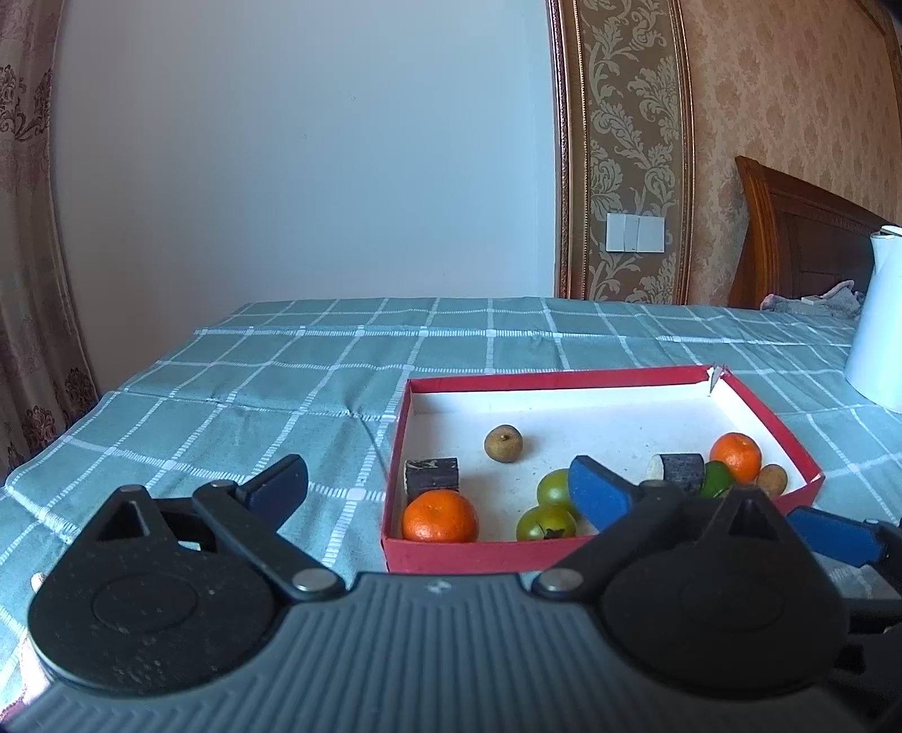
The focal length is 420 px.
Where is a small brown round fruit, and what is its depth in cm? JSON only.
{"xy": [502, 444], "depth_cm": 30.0}
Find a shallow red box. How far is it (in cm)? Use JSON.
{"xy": [615, 416], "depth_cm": 36.0}
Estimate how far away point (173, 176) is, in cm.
76.3
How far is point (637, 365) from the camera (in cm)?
46.8
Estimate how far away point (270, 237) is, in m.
0.86
